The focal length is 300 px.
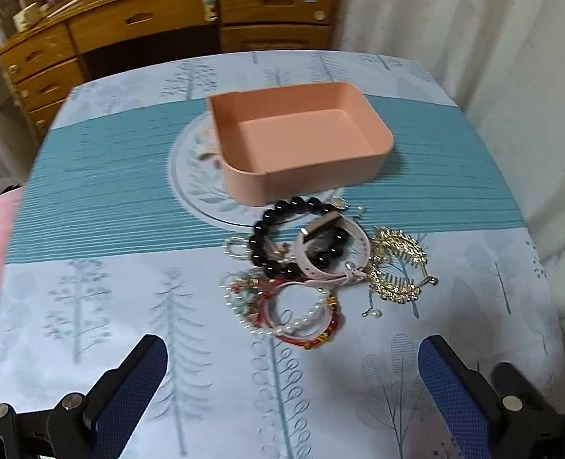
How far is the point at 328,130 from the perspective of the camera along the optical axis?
1.143 ft

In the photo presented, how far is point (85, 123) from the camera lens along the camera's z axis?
14.09 inches

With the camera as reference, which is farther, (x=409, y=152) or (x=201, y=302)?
(x=409, y=152)

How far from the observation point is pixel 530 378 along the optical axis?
0.676 feet

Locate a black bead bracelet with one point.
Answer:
[274,218]

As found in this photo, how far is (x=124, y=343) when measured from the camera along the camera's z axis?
0.722 ft

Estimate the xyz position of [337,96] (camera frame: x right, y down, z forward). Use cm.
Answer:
(6.8, -16.9, 34.9)

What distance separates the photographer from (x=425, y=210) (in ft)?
0.982

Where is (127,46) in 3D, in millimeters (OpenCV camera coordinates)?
(-498, -601, 745)

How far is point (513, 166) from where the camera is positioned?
12.44 inches

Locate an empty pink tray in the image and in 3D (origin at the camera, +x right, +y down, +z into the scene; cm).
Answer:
(340,93), at (7.1, -17.1, 34.5)

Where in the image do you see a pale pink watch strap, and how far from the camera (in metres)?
(357, 240), 0.264 metres

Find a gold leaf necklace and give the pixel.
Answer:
(399, 271)

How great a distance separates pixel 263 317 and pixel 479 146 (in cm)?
38.8

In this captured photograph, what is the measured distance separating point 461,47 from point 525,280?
37.5cm

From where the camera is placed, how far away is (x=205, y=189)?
0.982 ft

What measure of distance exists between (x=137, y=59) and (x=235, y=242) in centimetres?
89.8

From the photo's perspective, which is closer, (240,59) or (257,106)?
(257,106)

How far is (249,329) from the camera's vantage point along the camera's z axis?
0.766ft

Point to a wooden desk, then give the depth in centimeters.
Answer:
(174, 20), 69.9 centimeters

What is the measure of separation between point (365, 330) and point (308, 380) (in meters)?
0.064

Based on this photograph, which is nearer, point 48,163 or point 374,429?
point 374,429
